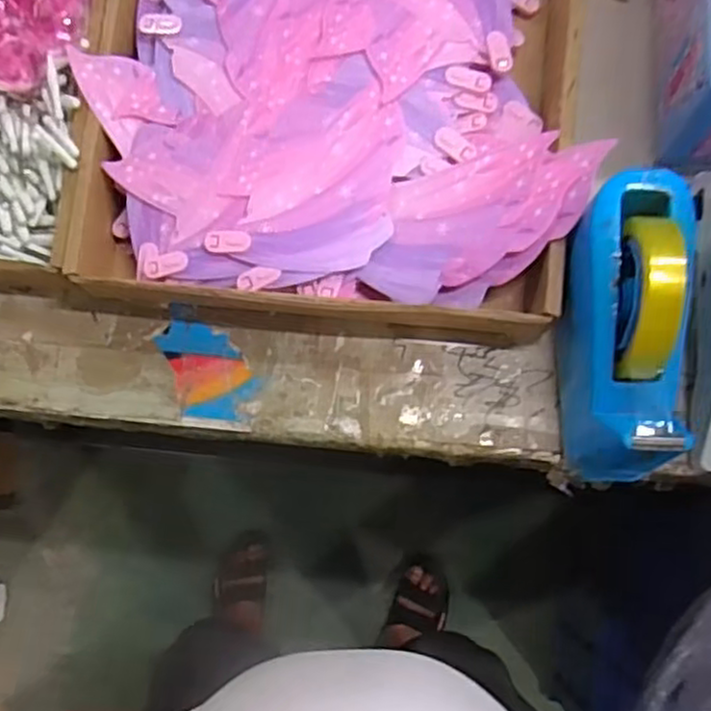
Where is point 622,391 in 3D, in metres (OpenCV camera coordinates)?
(0.178, 0.026, 0.492)

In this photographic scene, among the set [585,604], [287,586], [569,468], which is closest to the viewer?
[569,468]

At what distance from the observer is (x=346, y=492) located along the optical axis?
4.263ft

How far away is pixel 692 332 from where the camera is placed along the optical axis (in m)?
0.56

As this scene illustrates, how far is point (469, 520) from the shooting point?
4.122 feet

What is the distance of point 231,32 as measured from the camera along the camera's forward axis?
60.2cm

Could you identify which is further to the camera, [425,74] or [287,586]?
[287,586]

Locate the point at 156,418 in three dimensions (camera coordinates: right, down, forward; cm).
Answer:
(-16.8, 5.3, 58.0)

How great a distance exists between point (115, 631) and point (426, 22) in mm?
1105

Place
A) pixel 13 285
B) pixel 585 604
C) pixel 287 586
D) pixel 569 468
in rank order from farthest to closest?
pixel 287 586
pixel 585 604
pixel 13 285
pixel 569 468

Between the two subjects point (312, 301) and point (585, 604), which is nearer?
point (312, 301)

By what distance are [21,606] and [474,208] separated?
1137 mm

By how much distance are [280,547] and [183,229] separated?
83.5 cm

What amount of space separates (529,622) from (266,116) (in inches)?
37.06

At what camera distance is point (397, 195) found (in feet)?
1.89

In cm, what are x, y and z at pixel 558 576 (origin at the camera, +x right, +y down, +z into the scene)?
(33.1, 36.7, 116.2)

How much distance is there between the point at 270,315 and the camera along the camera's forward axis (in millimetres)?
592

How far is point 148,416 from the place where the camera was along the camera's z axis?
581 mm

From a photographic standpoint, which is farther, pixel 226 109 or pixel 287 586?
pixel 287 586

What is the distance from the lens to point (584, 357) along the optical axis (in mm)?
519

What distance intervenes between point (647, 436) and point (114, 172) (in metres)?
0.45

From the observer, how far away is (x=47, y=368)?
1.949 feet

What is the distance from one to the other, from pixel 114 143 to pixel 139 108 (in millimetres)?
36
